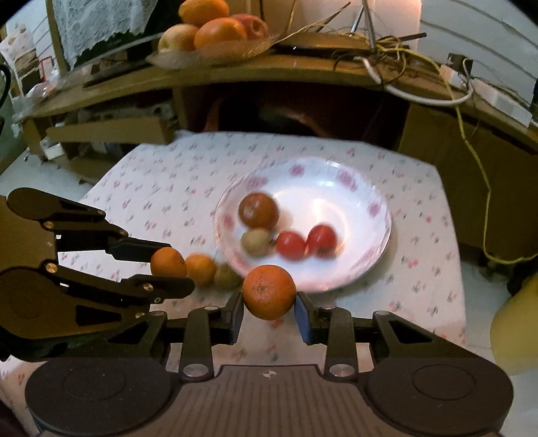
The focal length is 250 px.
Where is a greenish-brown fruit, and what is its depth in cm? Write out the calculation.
Position in the image: (227, 276)
Edge pixels: (217, 288), (234, 270)
Apparent size = √((234 − 217)² + (288 − 270)²) = 25 px
True size ≈ 2.4 cm
Depth = focal length × true size / apparent size = 250 × 2.4 / 25 = 24.0 cm
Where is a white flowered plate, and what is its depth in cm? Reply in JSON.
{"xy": [370, 208], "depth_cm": 26.1}
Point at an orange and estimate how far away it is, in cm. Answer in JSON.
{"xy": [167, 262], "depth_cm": 17.6}
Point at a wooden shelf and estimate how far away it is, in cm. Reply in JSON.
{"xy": [302, 67], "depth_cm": 30.1}
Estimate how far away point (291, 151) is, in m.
0.376
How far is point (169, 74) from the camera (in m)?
0.347
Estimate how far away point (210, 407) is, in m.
0.042
